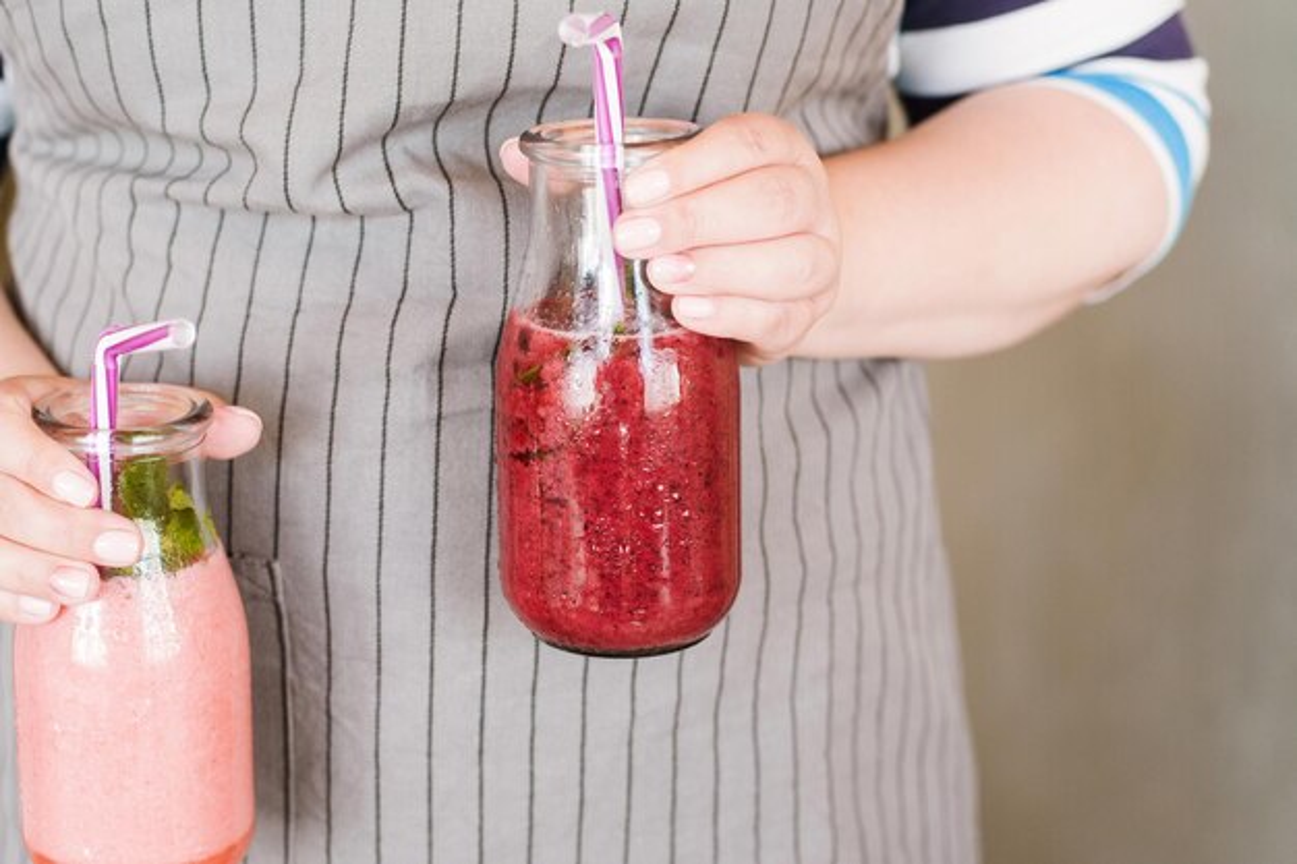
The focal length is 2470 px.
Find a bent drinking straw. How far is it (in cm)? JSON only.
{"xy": [606, 141], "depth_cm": 68.5}
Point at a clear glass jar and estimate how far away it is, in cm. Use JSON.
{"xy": [612, 427], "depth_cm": 70.2}
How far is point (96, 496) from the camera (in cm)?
70.3
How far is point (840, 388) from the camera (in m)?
0.872
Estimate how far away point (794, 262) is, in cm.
71.3
